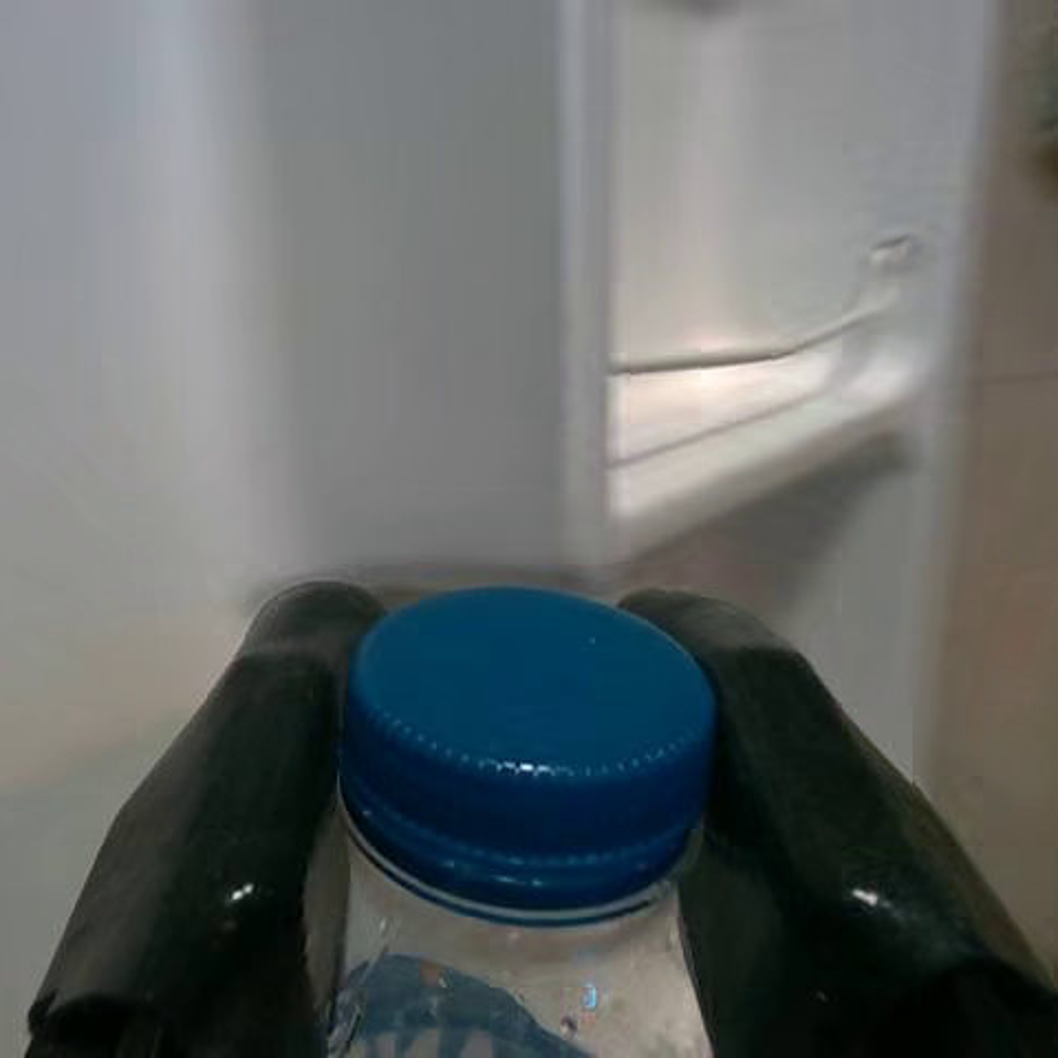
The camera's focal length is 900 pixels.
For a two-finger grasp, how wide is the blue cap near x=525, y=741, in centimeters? 2.7 centimetres
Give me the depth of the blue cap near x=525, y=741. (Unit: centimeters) 6.4 centimetres
